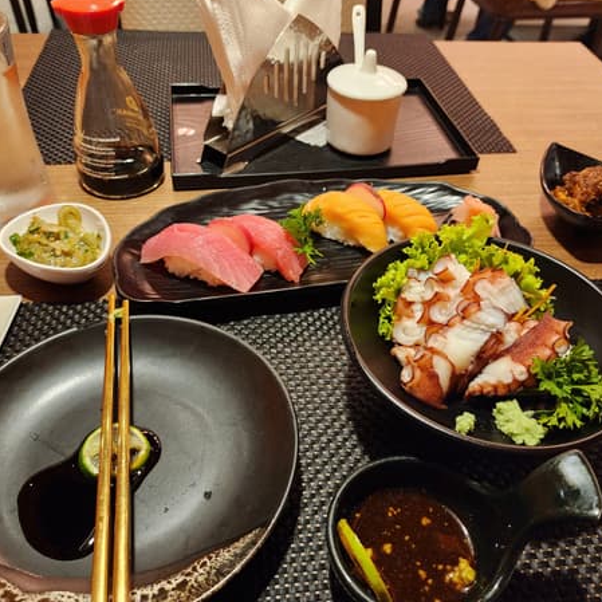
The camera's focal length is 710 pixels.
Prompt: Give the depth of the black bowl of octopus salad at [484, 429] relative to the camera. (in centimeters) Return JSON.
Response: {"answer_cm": 34.7}

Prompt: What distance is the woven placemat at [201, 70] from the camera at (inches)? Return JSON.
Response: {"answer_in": 25.0}

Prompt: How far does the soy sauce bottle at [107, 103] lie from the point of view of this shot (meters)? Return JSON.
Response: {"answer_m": 0.464}

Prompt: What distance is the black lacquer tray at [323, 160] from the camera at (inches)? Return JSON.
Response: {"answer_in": 21.1}

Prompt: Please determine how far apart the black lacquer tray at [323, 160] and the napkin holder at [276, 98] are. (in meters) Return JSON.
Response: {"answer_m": 0.059}

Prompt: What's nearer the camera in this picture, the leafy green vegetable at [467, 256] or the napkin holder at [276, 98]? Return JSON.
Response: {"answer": "leafy green vegetable"}

